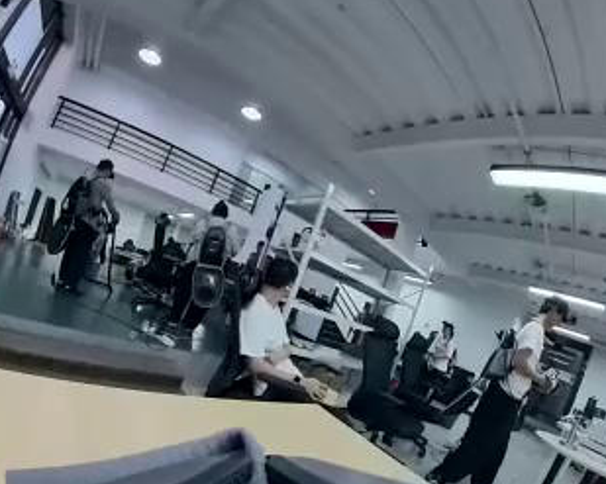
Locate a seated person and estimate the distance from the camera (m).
(x=261, y=338), 1.54 meters
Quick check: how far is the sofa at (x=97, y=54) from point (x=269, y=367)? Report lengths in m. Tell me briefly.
No sofa in view, so I can't say.
